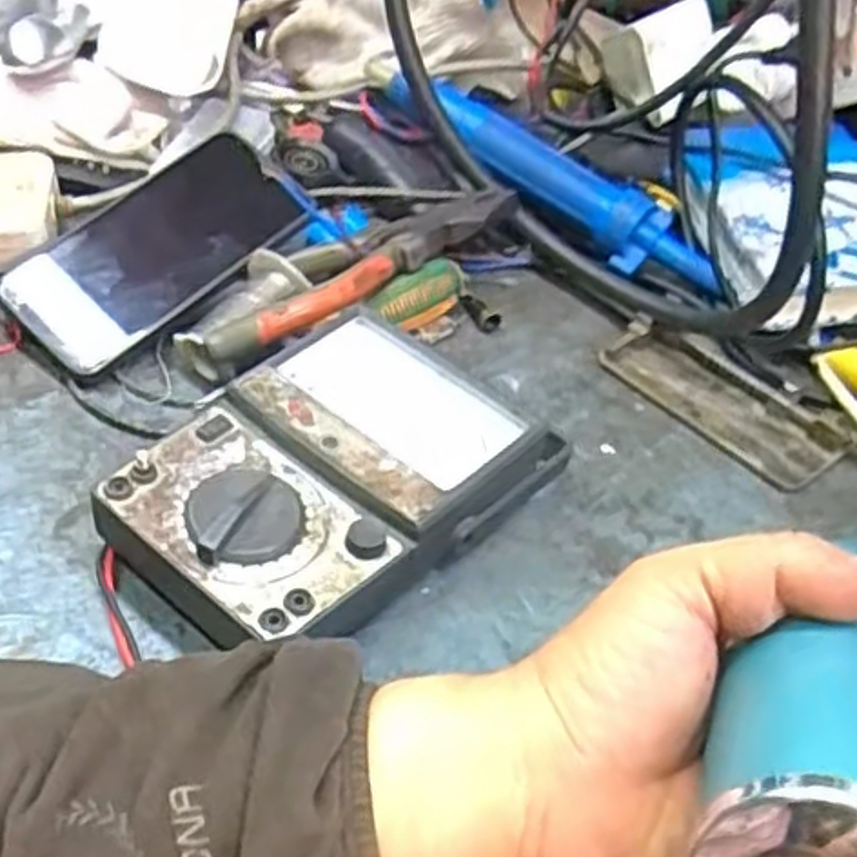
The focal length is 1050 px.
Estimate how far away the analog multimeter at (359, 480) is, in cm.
44.5
